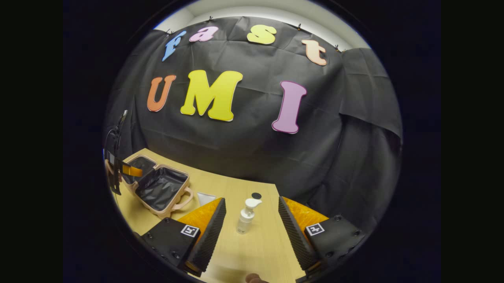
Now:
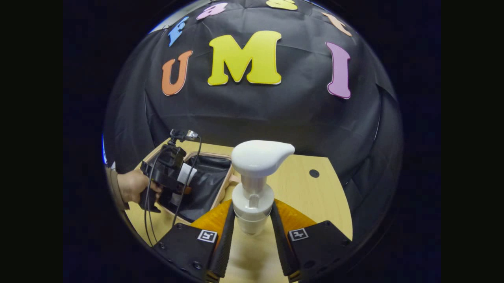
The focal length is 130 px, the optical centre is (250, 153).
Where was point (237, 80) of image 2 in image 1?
[201, 113]
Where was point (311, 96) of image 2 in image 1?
[255, 132]
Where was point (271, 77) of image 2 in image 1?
[226, 115]
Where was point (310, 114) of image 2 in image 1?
[254, 149]
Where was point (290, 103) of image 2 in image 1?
[238, 138]
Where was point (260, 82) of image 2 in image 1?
[217, 118]
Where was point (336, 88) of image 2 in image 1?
[281, 125]
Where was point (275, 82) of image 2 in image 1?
[228, 119]
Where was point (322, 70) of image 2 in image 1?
[270, 109]
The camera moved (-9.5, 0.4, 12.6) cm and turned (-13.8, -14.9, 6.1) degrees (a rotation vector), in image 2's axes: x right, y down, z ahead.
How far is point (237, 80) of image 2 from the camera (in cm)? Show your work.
In image 1: (201, 113)
Lens distortion: too large to triangulate
Depth ≈ 51.8 cm
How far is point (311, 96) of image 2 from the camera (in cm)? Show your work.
In image 1: (255, 132)
Lens distortion: too large to triangulate
Depth ≈ 50.5 cm
